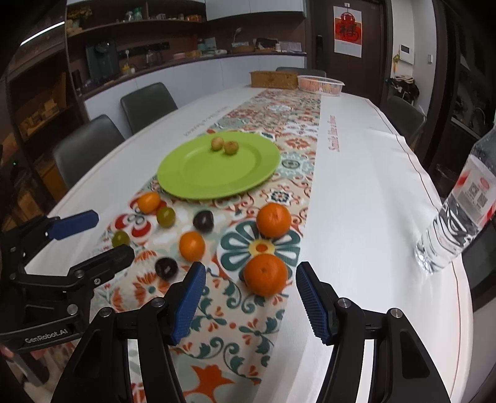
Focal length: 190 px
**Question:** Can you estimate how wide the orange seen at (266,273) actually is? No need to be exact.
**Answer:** 39 mm

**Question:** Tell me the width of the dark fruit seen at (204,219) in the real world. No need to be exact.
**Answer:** 26 mm

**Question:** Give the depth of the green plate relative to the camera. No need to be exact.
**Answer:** 323 mm

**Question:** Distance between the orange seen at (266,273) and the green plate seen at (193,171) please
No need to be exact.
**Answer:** 236 mm

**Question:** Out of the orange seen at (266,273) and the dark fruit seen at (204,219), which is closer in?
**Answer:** The orange

